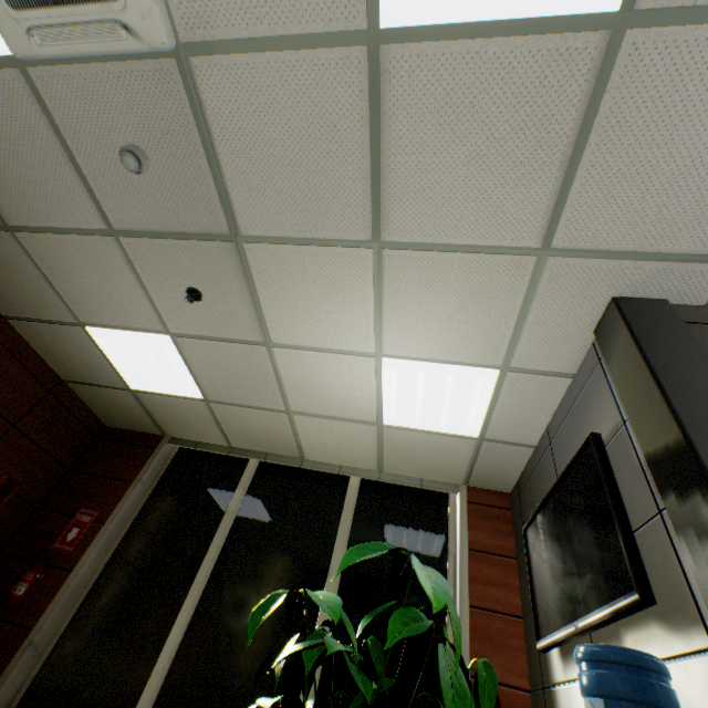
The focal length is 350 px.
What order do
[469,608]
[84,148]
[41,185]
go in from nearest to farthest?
[84,148] → [41,185] → [469,608]

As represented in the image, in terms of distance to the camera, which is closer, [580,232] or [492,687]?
[580,232]

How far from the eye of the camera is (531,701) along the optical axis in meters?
2.85

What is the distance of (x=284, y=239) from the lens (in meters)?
2.42

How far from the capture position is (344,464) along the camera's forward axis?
4402 mm

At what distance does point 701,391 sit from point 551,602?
1.73 metres

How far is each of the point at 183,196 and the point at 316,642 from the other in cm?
322

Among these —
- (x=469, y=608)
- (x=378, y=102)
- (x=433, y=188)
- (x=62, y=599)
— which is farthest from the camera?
(x=62, y=599)

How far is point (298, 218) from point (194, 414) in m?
3.05

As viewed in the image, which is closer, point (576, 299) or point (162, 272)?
point (576, 299)

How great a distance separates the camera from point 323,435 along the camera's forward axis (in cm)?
404

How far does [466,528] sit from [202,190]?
396 cm

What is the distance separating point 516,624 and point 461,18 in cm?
437

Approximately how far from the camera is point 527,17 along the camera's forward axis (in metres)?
1.46

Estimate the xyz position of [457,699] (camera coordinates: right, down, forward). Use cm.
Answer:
(63, 211, 216)

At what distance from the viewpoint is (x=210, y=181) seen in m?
2.23

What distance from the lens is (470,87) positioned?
1.65 meters

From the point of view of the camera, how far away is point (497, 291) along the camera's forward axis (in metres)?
2.34

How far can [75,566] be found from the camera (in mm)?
3766

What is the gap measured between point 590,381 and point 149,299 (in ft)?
11.6

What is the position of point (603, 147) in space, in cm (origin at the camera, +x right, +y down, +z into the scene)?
(120, -99, 170)

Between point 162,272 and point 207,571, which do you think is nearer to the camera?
point 162,272

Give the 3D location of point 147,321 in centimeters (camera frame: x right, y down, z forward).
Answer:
(-192, -30, 329)
